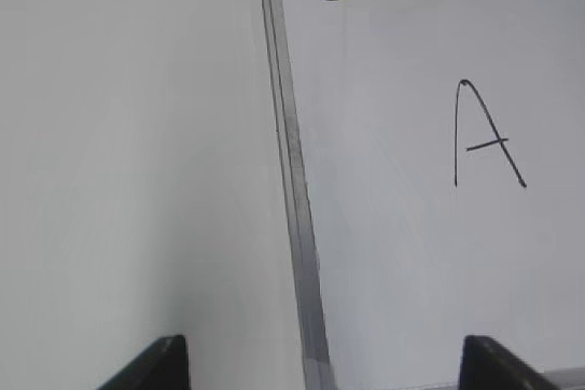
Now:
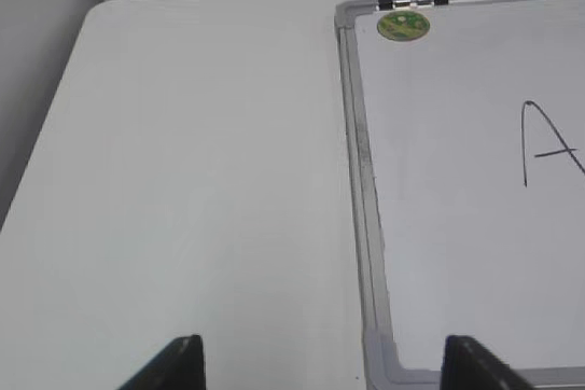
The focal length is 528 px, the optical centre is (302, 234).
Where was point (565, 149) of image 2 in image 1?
[496, 139]
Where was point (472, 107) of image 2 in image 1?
[405, 89]
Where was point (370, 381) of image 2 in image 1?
out of view
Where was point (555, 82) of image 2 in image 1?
[490, 53]
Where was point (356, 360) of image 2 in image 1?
[297, 387]
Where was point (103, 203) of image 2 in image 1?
[28, 228]
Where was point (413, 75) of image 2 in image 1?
[344, 49]
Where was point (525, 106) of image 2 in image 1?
[460, 86]
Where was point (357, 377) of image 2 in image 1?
out of view
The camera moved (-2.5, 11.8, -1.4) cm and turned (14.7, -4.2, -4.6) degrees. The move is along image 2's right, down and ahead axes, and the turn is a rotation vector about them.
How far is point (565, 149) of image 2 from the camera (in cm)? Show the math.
Same point in image 1: (496, 139)
Lens distortion: small
Without the rotation = (496, 139) rotated by (-14.7, 4.2, 4.6) degrees = (541, 292)
Parallax in y = 292 − 149 = 143 px
Pixels from centre = 292 − 234 = 58 px
Depth = (focal length × move down − pixels from centre × move ahead) ÷ parallax = (528 × 11.8 − 58 × (-1.4)) ÷ 143 = (6230.4 − (-81.2)) ÷ 143 = 6311.6 ÷ 143 = 44.1 cm
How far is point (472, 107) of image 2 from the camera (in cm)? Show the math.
Same point in image 1: (405, 89)
Lens distortion: small
Without the rotation = (405, 89) rotated by (-14.7, 4.2, 4.6) degrees = (448, 237)
Parallax in y = 237 − 107 = 130 px
Pixels from centre = 237 − 234 = 3 px
Depth = (focal length × move down − pixels from centre × move ahead) ÷ parallax = (528 × 11.8 − 3 × (-1.4)) ÷ 130 = (6230.4 − (-4.2)) ÷ 130 = 6234.6 ÷ 130 = 48.0 cm
